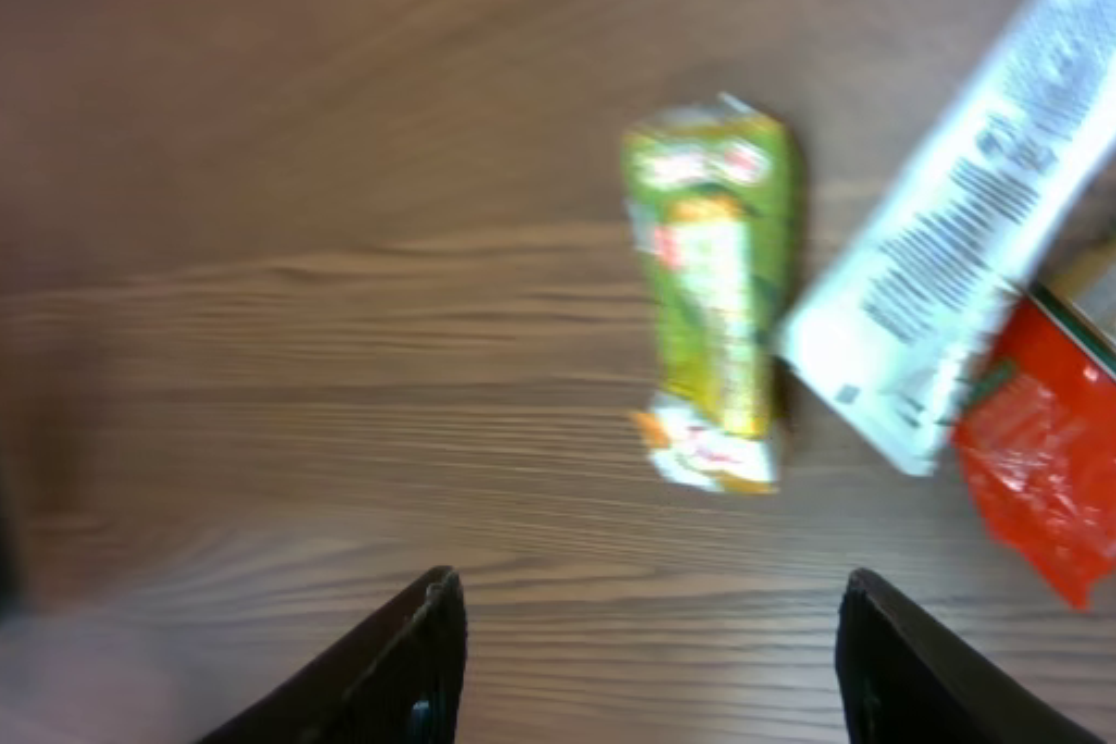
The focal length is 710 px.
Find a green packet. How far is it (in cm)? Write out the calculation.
Position in the image: (705, 155)
Edge pixels: (705, 106), (725, 491)
Span in pixels = sqrt((725 - 705)^2 + (491 - 106)^2) = 386 px
True span ≈ 13.8 cm
Depth = focal length * true span / span in pixels = 710 * 13.8 / 386 = 25.4 cm
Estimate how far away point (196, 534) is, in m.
0.462
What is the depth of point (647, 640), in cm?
33.8
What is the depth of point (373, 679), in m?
0.066
